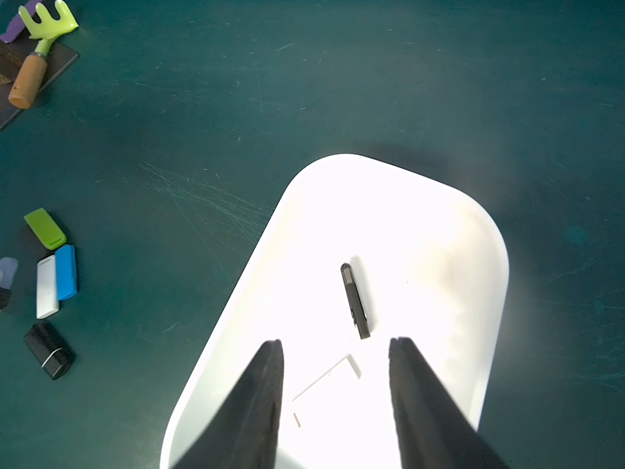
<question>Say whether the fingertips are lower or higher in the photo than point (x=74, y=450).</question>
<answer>higher</answer>
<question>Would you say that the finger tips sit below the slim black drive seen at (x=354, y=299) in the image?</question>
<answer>yes</answer>
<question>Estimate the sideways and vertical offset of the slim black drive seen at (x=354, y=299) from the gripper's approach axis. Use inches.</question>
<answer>right by 0.8 in, down by 3.7 in</answer>
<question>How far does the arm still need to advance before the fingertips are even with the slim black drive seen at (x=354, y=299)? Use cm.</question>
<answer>12.3 cm</answer>
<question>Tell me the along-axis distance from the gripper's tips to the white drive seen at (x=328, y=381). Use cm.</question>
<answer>8.7 cm</answer>
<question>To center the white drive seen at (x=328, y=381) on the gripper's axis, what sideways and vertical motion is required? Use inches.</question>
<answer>left by 0.1 in, down by 5.5 in</answer>
